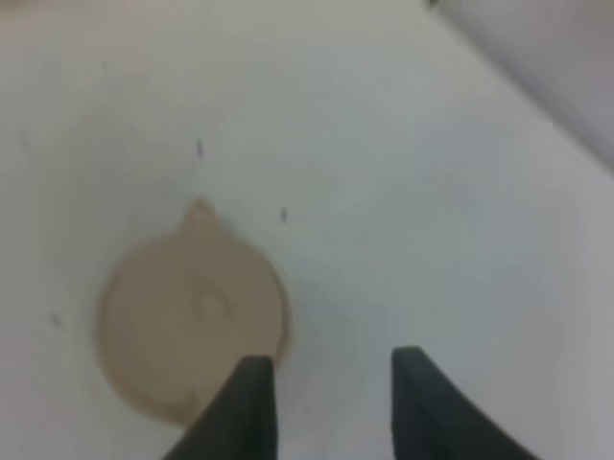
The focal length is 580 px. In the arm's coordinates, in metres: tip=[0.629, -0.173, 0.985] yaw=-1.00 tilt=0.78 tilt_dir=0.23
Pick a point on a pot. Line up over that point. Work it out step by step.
Pot: pixel (191, 311)
Going straight down, the gripper lands at: (188, 416)
Error right in the image: about -0.002 m
Error up in the image: about 0.057 m
Image right, in the arm's axes = (cos(yaw), sin(yaw)) = (cos(-1.00), sin(-1.00)) = (0.540, -0.841)
Image up, in the arm's axes = (-sin(yaw), cos(yaw)) = (0.841, 0.540)
Move = error right * image right + error up * image up = -0.002 * (0.540, -0.841) + 0.057 * (0.841, 0.540) = (0.047, 0.032) m
Target = tip + move = (0.629, -0.173) + (0.047, 0.032) = (0.676, -0.141) m
Distance to move = sqrt(0.047^2 + 0.032^2) = 0.057 m
Lined up before moving (within 0.02 m)? 0.057 >= 0.02, so no
